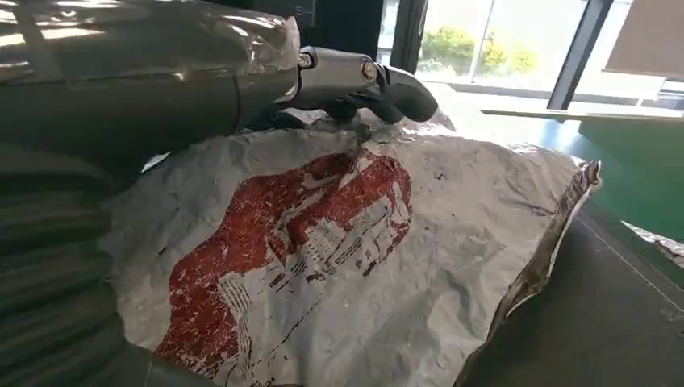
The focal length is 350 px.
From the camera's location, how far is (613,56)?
92.29 inches

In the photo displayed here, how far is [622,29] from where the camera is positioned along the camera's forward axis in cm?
225.4

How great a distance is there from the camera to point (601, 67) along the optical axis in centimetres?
238.8

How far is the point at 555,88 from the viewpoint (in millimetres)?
2345
